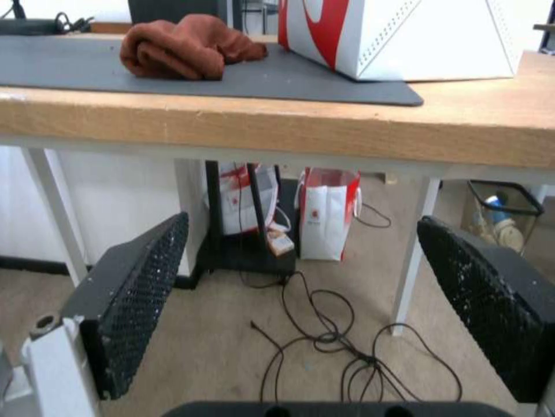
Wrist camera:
Estimate the distance that separates the surface at 347,348 and the surface at 293,361. [centimetres] Answer in a sentence.
The real-world distance between the surface at 347,348 and the surface at 293,361 is approximately 19.4 centimetres.
From this vantage point, how far off is the surface at 293,361? [centimetres] Answer in a sentence.
From the viewpoint of this photo, the surface at 293,361 is 97.2 centimetres away.
In this picture, how far from the camera is the surface at 43,293? [centimetres] Answer in a sentence.
In camera coordinates, the surface at 43,293 has a depth of 114.4 centimetres.
How far from the camera would you say the surface at 183,205 is? [centimetres] Answer in a sentence.
The image puts the surface at 183,205 at a depth of 106.1 centimetres.
